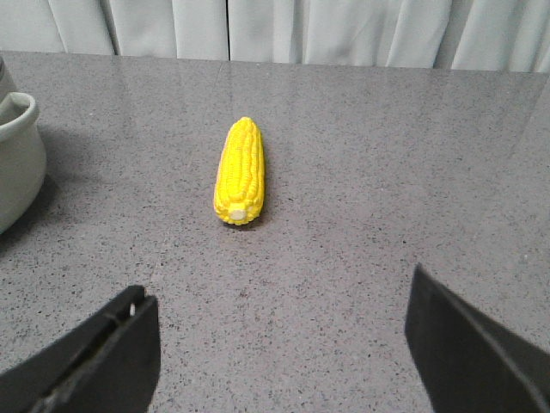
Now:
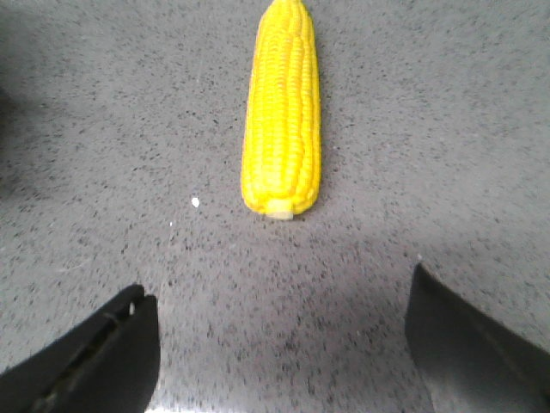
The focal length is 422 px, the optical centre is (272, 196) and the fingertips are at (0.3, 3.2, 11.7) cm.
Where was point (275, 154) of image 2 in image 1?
[233, 177]
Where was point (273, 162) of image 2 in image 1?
[232, 181]
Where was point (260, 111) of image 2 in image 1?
[226, 161]
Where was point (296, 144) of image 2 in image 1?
[247, 173]
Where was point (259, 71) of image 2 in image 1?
[227, 147]
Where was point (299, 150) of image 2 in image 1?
[249, 176]
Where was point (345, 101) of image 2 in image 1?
[282, 174]
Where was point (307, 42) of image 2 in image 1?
[255, 136]
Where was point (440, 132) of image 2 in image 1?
[342, 187]
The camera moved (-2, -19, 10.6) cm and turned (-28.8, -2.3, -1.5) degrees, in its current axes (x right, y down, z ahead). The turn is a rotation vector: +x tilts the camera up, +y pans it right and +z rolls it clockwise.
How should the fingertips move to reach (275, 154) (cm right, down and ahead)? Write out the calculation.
In image 1: (233, 177)
Lens distortion: small
With the camera's turn undone = (233, 177) rotated by (28.8, 2.3, 1.5) degrees = (249, -62)
Parallax in y = -62 - 154 = -216 px
Pixels from centre = -62 - 196 = -258 px
Depth = (focal length * move down - pixels from centre * move ahead) / parallax = (422 * (-19) - (-258) * 10.6) / (-216) = (-8018 - (-2734.8)) / (-216) = -5283.2 / (-216) = 24.5 cm
Right of the camera = (x - centre x) * depth / focal length = (275 - 272) * 24.5 / 422 = 0.2 cm
Down from the camera = (y - centre y) * depth / focal length = (154 - 196) * 24.5 / 422 = -2.4 cm
Offset = (right, down, depth) - fingertips = (0.2, -2.4, 24.5) - (0.3, 3.2, 11.7) = (-0.1, -5.6, 12.8) cm
Between the fingers? no
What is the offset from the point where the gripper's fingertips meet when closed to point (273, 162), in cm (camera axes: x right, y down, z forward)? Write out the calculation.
In image 1: (232, 181)
Lens distortion: small
With the camera's turn undone = (232, 181) rotated by (28.8, 2.3, 1.5) degrees = (248, -57)
Parallax in y = -57 - 162 = -219 px
Pixels from centre = -57 - 196 = -253 px
Depth = (focal length * move down - pixels from centre * move ahead) / parallax = (422 * (-19) - (-253) * 10.6) / (-219) = (-8018 - (-2681.8)) / (-219) = -5336.2 / (-219) = 24.4 cm
Right of the camera = (x - centre x) * depth / focal length = (273 - 272) * 24.4 / 422 = 0.1 cm
Down from the camera = (y - centre y) * depth / focal length = (162 - 196) * 24.4 / 422 = -2.0 cm
Offset = (right, down, depth) - fingertips = (0.1, -2.0, 24.4) - (0.3, 3.2, 11.7) = (-0.2, -5.2, 12.7) cm
Between the fingers? no
